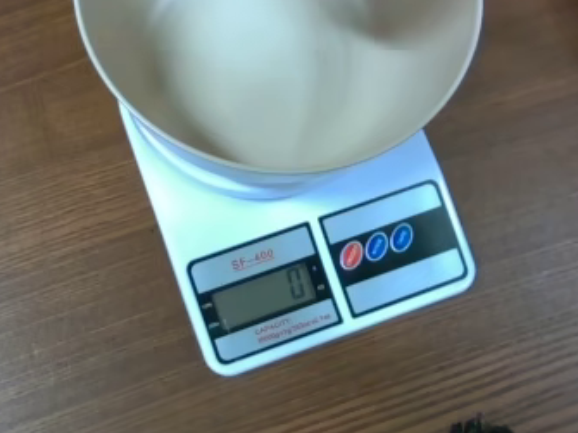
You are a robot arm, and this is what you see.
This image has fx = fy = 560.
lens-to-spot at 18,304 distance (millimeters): 283
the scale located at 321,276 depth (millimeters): 295
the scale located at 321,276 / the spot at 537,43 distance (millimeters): 205
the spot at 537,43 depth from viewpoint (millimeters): 371
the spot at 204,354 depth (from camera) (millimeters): 278
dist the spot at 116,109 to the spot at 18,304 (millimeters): 123
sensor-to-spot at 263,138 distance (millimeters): 288
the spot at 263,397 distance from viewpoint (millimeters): 294
